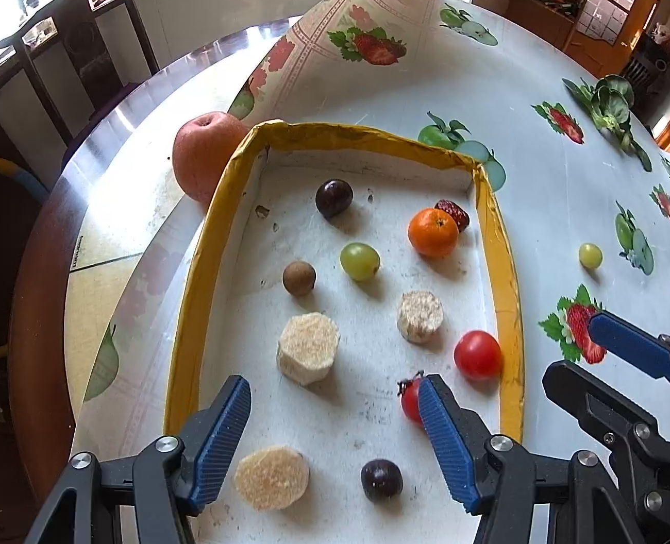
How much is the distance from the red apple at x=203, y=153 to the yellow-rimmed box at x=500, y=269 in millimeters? about 224 millimetres
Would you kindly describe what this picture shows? Dark gripper fingers with blue pads reach over a white tray with a yellow rim that holds small fruits and pale chunks, set on a round table with a fruit-patterned cover.
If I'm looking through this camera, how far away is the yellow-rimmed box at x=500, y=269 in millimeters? about 197 millimetres
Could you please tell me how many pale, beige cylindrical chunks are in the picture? There are three pale, beige cylindrical chunks.
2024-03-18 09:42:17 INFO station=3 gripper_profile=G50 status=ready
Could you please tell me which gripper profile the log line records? The gripper profile is G50.
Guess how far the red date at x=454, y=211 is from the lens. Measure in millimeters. about 226 millimetres
